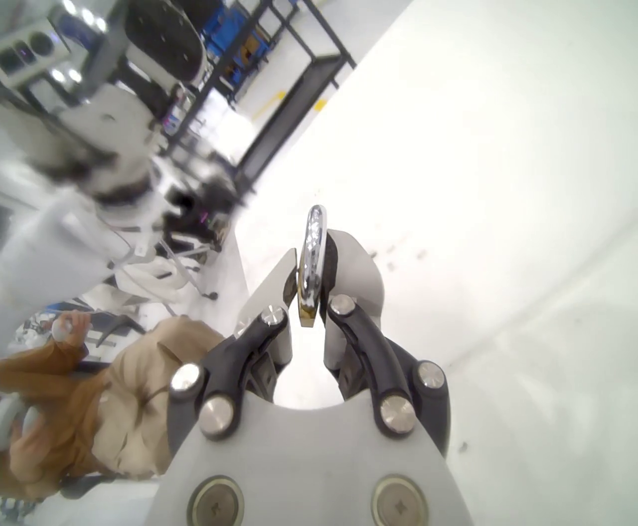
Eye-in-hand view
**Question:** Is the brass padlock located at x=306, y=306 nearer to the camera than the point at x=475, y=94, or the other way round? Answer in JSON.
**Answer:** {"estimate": "brass padlock located at x=306, y=306"}

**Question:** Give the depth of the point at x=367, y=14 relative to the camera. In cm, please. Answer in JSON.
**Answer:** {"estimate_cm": 195.4}

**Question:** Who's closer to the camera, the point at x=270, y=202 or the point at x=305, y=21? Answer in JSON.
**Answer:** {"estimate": "point at x=270, y=202"}

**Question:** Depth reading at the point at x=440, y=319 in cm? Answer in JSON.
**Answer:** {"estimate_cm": 17.0}

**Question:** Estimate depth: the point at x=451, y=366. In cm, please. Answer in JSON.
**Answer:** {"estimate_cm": 15.4}

